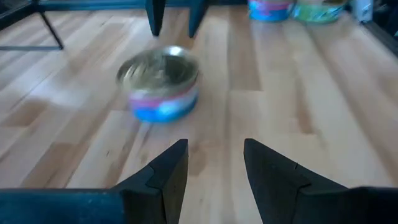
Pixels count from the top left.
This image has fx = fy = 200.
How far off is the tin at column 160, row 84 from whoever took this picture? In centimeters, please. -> Around 19.4 cm.
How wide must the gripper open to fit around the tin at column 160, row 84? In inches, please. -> Best guess: 3.1 in.
